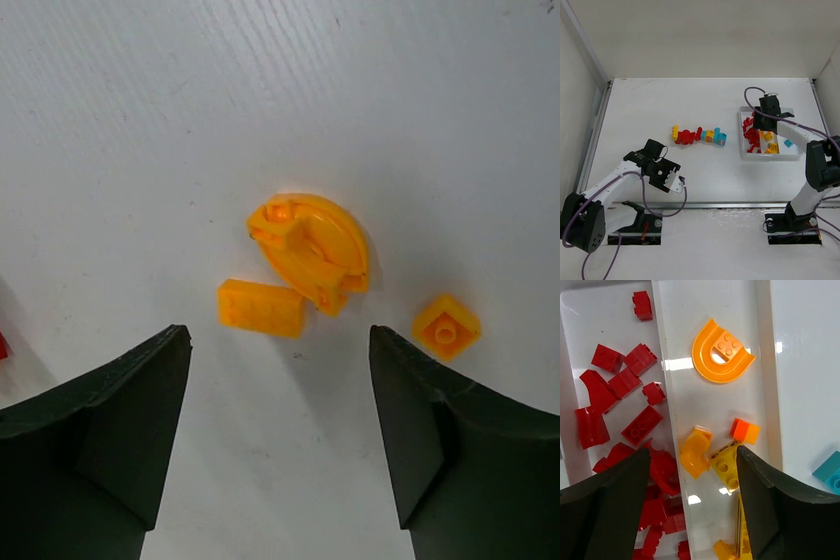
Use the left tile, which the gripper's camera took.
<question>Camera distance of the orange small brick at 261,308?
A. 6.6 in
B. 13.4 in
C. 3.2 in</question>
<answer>A</answer>
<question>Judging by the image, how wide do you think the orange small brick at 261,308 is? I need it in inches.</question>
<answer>0.7 in</answer>
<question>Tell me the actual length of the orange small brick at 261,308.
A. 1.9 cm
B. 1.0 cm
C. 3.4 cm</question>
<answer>C</answer>
